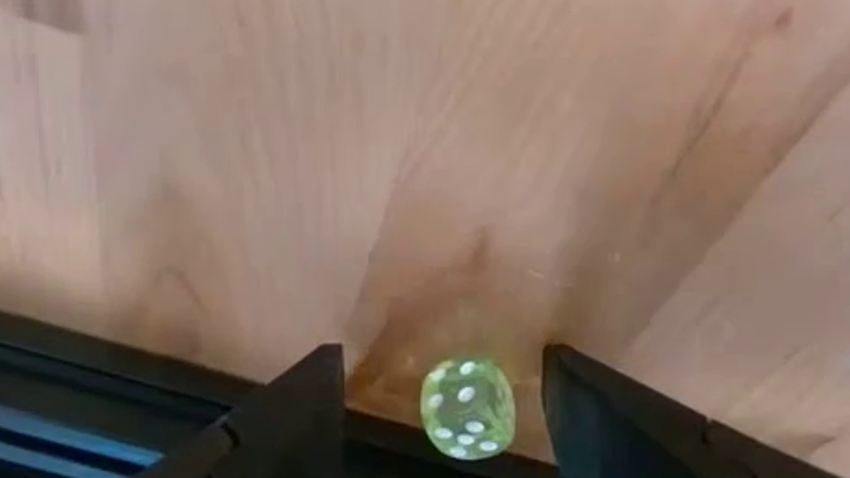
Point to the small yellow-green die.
x=465, y=408
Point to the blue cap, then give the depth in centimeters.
Not in view.
